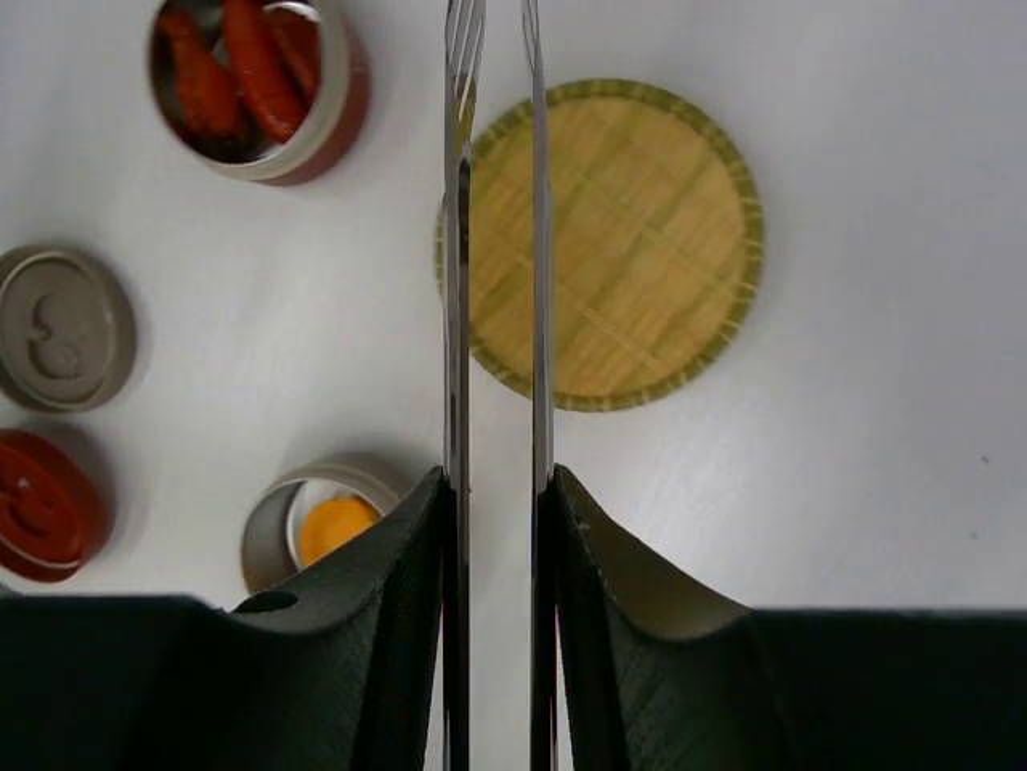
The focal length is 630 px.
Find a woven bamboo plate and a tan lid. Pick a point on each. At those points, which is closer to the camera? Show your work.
Woven bamboo plate: pixel (658, 212), depth ≈ 34.1 cm
Tan lid: pixel (66, 312), depth ≈ 42.9 cm
Depths: 34.1 < 42.9
Closer: woven bamboo plate
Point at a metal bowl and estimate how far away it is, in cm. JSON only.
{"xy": [329, 129], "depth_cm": 33.9}
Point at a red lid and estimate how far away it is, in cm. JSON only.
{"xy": [55, 522], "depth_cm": 43.7}
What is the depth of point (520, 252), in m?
0.359
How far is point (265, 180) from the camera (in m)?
0.361
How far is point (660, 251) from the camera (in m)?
0.344
